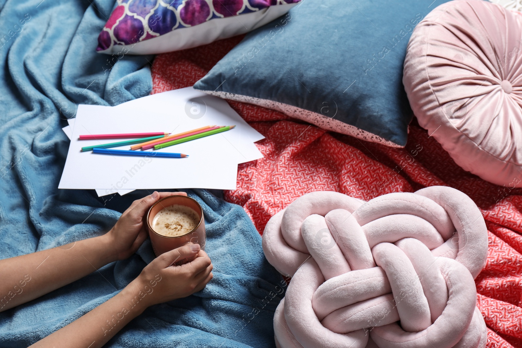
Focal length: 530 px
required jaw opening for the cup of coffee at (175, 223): 8.0 cm.
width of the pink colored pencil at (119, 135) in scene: 0.6 cm.
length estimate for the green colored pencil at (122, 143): 15.4 cm.
